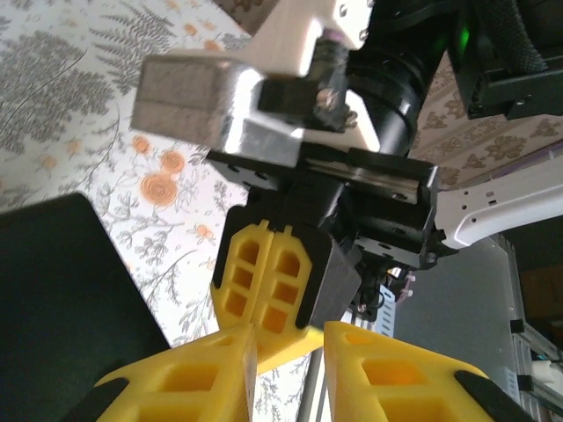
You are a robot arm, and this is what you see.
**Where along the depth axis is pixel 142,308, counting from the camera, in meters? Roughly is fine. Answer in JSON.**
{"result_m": 0.16}

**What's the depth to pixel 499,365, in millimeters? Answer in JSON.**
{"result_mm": 675}

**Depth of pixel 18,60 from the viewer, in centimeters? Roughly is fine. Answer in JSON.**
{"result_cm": 34}

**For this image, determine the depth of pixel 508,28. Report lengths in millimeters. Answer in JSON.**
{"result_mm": 143}

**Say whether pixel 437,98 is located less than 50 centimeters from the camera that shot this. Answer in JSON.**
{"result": false}

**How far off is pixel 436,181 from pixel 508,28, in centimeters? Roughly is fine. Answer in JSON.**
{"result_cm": 8}

